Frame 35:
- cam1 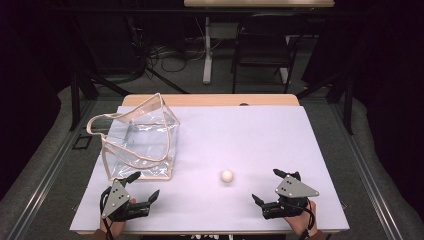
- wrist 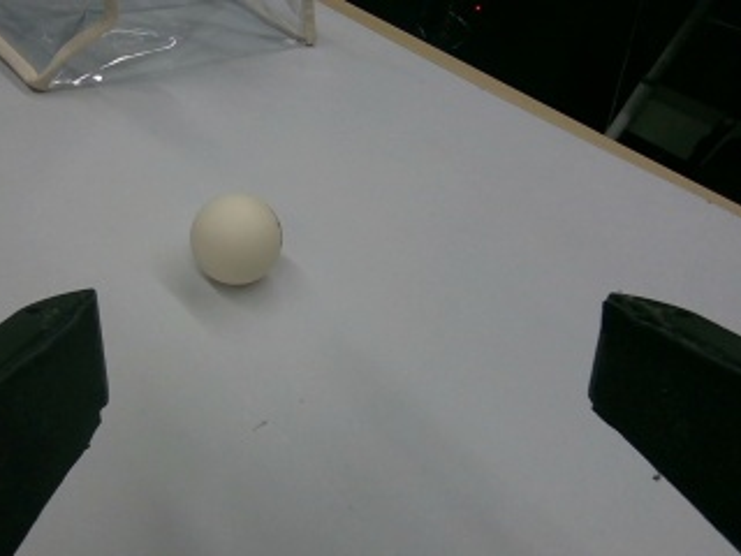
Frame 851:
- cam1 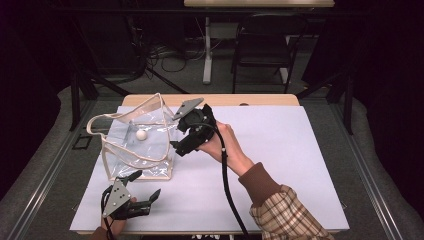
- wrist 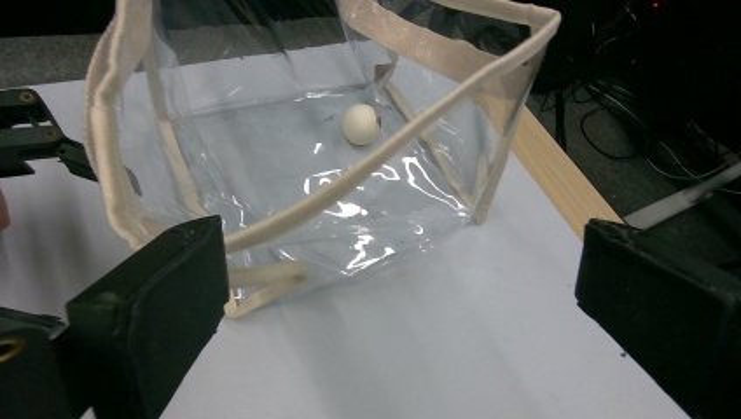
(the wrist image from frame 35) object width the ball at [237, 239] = 4 cm
